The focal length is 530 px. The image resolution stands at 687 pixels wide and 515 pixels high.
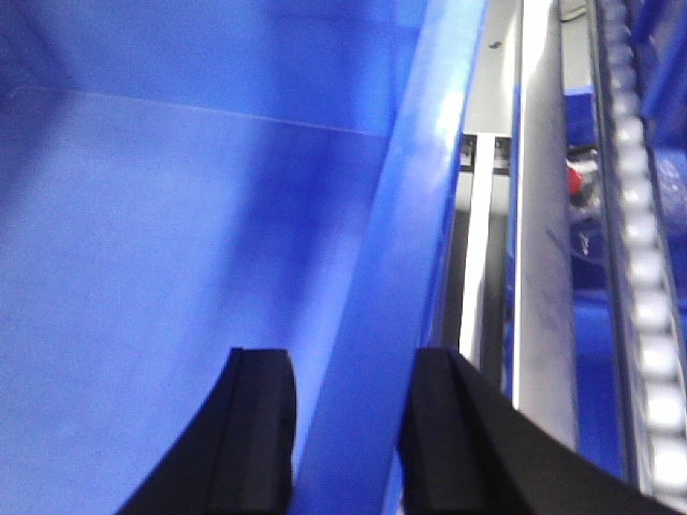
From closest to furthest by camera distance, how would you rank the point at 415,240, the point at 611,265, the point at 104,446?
1. the point at 415,240
2. the point at 104,446
3. the point at 611,265

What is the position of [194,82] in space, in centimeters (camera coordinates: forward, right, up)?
(33.2, -9.3, 9.8)

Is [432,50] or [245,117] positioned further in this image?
[245,117]

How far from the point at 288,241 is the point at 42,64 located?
0.21 m

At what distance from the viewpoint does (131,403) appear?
271mm

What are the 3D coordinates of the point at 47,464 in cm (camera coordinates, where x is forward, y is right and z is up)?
(26.0, -14.4, -11.0)

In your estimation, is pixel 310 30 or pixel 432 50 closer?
pixel 432 50

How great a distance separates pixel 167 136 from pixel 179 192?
46 mm

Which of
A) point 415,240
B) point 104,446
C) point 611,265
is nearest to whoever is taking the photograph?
point 415,240

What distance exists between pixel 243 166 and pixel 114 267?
95mm

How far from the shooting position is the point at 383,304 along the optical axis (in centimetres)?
13.3

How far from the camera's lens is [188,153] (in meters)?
0.34

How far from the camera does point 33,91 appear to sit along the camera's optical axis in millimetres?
375

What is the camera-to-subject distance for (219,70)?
1.041ft

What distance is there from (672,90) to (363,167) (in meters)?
0.27

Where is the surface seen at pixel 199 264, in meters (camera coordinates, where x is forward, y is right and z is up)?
(0.303, -0.083, -0.014)

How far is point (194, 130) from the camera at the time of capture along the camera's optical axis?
1.128 feet

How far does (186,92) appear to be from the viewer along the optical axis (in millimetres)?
343

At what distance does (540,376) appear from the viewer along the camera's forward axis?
0.32 metres

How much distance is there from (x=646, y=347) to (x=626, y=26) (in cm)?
36.5

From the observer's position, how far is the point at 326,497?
10.4 centimetres

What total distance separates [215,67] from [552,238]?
0.26 m

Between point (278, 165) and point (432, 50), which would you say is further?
point (278, 165)
